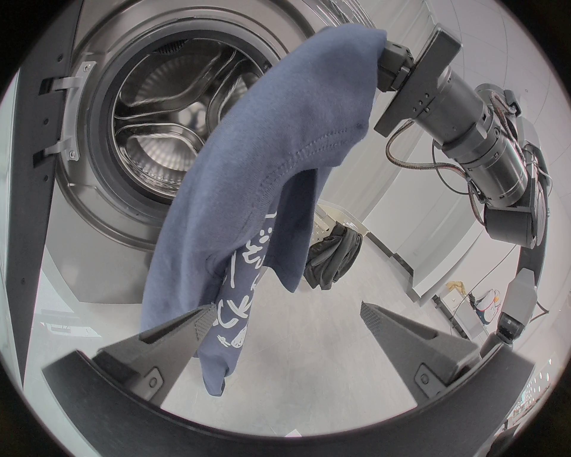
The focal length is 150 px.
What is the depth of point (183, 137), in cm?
37.5
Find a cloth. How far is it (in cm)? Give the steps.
Pixel: (332, 256)
Opposite edges: (307, 281), (355, 231)
Size in the image = √((355 − 307)² + (281 − 231)²) = 69 px
Actual size ≈ 31.2 cm
Depth = focal length × actual size / size in the image = 150 × 31.2 / 69 = 67.8 cm
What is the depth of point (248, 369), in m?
0.348
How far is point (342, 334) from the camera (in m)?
0.611
